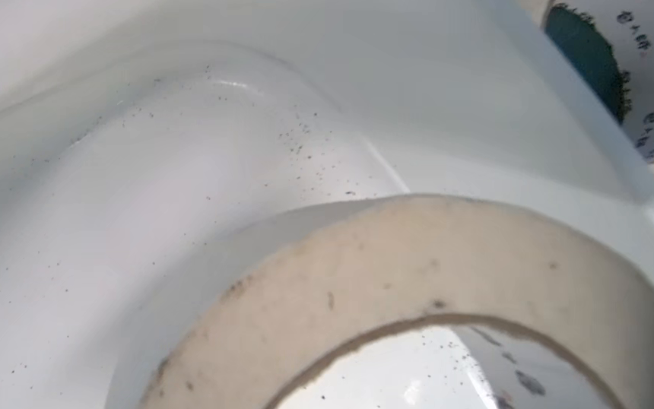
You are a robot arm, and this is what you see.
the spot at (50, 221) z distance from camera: 18.1 centimetres
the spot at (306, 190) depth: 22.4 centimetres
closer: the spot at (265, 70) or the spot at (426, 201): The spot at (426, 201)
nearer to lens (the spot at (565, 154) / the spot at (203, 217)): The spot at (565, 154)
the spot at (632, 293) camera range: 10.8 centimetres
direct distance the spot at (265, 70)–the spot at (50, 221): 10.6 centimetres
